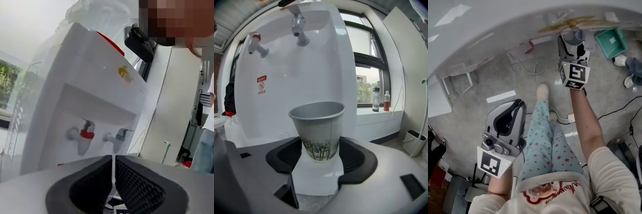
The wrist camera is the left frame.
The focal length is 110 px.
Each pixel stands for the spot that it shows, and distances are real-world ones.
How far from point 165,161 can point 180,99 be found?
69.7 cm

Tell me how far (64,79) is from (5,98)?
32.95 inches

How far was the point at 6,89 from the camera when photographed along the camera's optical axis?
0.664m

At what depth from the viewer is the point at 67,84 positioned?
16.3 cm

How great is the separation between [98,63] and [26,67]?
2.523 ft

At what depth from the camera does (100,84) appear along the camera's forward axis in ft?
0.666

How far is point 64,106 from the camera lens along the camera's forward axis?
0.172m

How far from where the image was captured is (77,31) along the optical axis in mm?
147

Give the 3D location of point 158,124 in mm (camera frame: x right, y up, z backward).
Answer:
(598, -203, -1245)

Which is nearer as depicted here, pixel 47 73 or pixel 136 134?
pixel 47 73

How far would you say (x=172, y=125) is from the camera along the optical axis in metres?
1.139

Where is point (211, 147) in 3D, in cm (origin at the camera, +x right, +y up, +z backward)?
(66.4, -27.3, -55.8)

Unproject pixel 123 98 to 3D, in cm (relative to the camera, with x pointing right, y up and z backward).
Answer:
(3.8, 1.8, -26.3)

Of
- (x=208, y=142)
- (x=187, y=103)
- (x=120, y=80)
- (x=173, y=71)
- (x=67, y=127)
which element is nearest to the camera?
(x=67, y=127)

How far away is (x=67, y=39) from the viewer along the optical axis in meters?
0.142

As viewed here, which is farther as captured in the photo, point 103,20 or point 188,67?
point 188,67

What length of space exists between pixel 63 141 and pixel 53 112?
5.9 centimetres

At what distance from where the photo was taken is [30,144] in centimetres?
14.5

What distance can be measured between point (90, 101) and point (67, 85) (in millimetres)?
54

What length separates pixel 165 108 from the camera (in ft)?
4.050

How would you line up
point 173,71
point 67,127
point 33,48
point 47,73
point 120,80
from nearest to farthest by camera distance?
point 47,73, point 67,127, point 120,80, point 33,48, point 173,71

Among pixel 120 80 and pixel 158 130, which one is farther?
pixel 158 130

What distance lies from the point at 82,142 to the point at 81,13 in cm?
30.5
